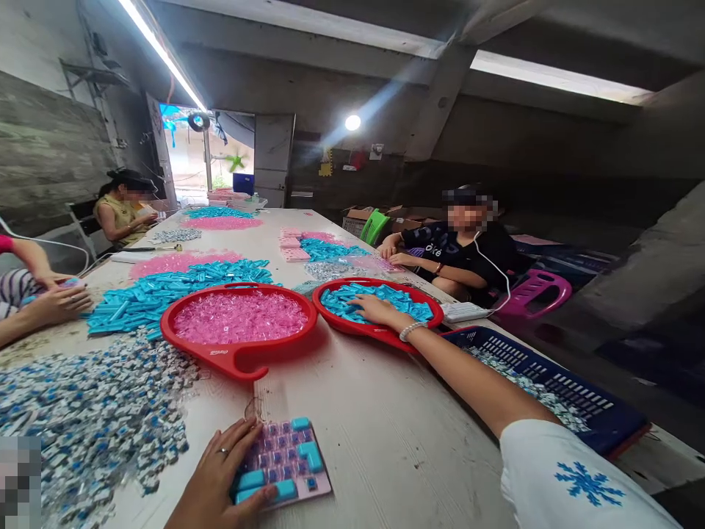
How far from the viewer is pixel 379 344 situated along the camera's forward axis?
616 mm

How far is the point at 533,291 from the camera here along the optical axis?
2123 mm

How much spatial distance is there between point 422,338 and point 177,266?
0.810m

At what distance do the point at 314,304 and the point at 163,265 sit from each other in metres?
0.624

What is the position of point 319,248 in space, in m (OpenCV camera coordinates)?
(-0.168, -0.111, 1.162)

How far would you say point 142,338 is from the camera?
1.351ft

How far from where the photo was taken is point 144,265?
2.294 feet

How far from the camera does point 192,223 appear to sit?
133.2cm

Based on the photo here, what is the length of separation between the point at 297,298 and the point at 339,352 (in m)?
0.196

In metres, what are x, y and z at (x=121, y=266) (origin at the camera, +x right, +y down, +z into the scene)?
(-0.898, 0.009, 0.707)

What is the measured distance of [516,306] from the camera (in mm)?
1946

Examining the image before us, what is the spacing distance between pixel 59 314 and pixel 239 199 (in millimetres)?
1974

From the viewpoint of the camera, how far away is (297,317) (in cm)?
53.9

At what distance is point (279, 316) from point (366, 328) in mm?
207

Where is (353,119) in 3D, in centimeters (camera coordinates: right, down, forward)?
(-0.2, -268.8, 329.6)

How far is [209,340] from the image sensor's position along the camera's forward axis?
0.402 metres

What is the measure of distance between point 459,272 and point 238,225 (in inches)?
50.95

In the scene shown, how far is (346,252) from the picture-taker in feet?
3.882
